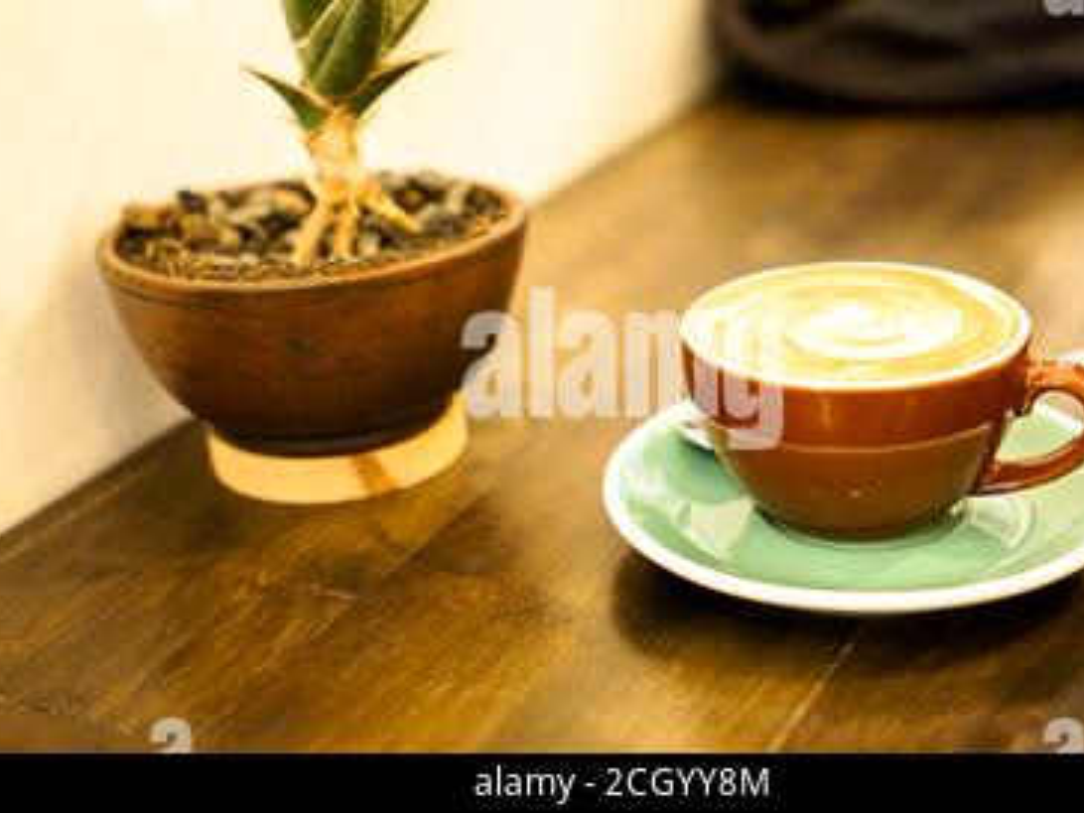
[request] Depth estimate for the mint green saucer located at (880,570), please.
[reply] 0.736 meters
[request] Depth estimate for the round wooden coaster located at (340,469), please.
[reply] 0.836 meters
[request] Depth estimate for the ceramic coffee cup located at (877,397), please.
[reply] 0.705 meters
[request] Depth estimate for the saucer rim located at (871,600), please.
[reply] 0.706 meters
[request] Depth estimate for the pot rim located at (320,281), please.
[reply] 0.791 meters
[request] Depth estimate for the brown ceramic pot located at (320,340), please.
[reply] 0.800 meters
